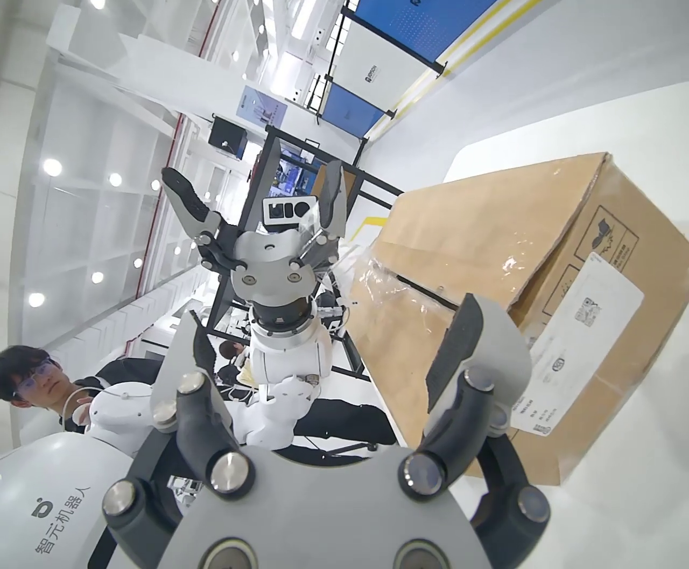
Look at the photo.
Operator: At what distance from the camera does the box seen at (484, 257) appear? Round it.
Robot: 0.2 metres
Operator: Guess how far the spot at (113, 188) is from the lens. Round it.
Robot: 3.9 metres
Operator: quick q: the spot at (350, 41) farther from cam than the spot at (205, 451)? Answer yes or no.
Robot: yes
